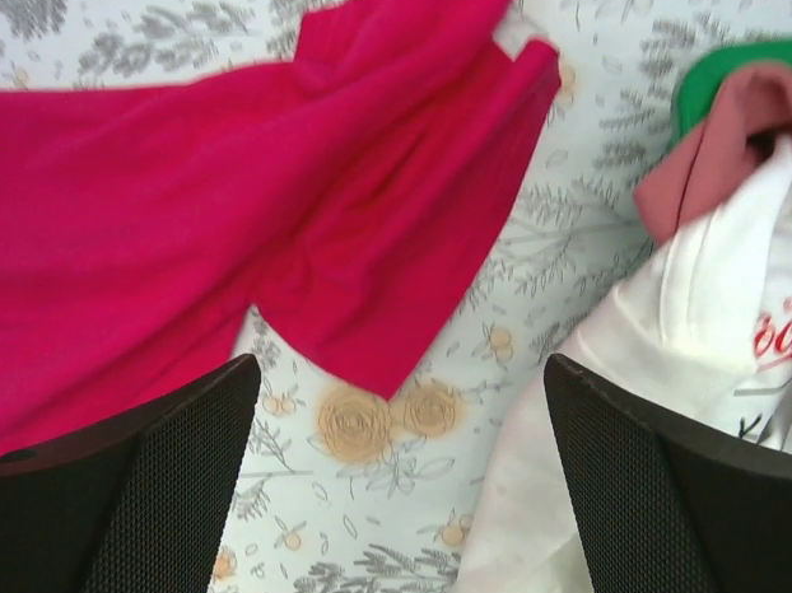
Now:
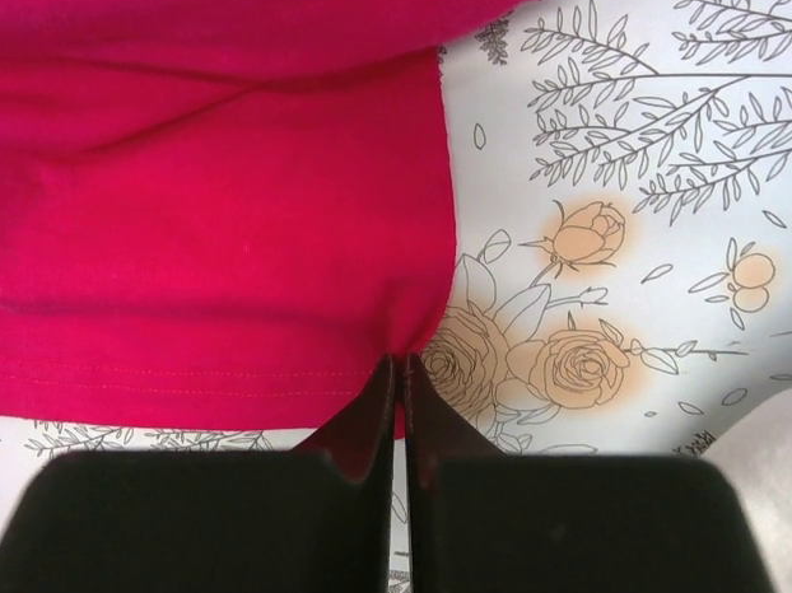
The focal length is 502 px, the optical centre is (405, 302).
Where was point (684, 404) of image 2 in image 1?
[492, 420]
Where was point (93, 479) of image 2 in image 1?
on the gripper
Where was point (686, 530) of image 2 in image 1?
on the gripper
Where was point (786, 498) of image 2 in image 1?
[517, 447]
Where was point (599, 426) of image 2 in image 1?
[451, 444]
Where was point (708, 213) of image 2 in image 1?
[467, 313]
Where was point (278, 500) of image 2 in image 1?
on the gripper
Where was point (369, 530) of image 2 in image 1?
on the gripper
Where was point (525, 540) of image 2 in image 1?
on the gripper
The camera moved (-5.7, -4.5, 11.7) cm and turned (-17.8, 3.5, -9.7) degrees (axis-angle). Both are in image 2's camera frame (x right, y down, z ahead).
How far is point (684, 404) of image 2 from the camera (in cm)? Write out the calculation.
In image 1: (492, 420)
Lens distortion: small
With the camera's turn undone = (492, 420) rotated by (17.8, -3.5, 9.7) degrees = (451, 272)
Shift in x = 451 − 684 = -233 px
Pixels from centre = 451 − 405 = 46 px
Depth = (focal length × move right − pixels from centre × move ahead) / shift = (502 × (-5.7) − 46 × 11.7) / (-233) = (-2861.4 − 538.2) / (-233) = -3399.6 / (-233) = 14.6 cm
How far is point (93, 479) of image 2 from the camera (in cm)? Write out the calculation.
In image 1: it moves with the camera, so can't triangulate
Depth by eye ≈ 3.3 cm
